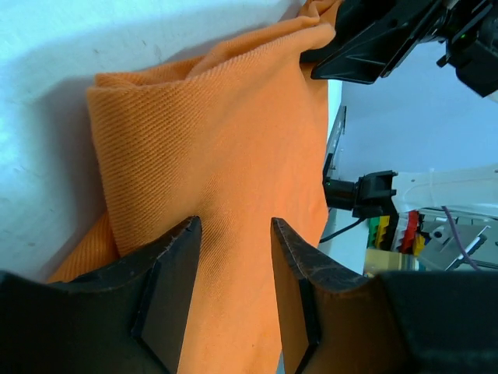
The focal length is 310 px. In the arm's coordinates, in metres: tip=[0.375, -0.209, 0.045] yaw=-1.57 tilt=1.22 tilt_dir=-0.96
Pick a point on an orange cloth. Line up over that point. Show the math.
Orange cloth: pixel (215, 136)
Where the gripper would land: (204, 219)
Gap right in the image ≈ 0.005 m
Gap up in the image ≈ 0.041 m
Image right, in the arm's axes = (cos(yaw), sin(yaw)) = (cos(-1.57), sin(-1.57)) = (0.001, -1.000)
Image up, in the arm's axes = (-sin(yaw), cos(yaw)) = (1.000, 0.001)
Move = gap right × image right + gap up × image up = 0.005 × (0.001, -1.000) + 0.041 × (1.000, 0.001) = (0.041, -0.005) m
Target = tip + move = (0.375, -0.209) + (0.041, -0.005) = (0.416, -0.214) m
Distance to move = √(0.041² + (-0.005)²) = 0.041 m
Lined up already (within 0.02 m)? 0.041 ≥ 0.02, so no
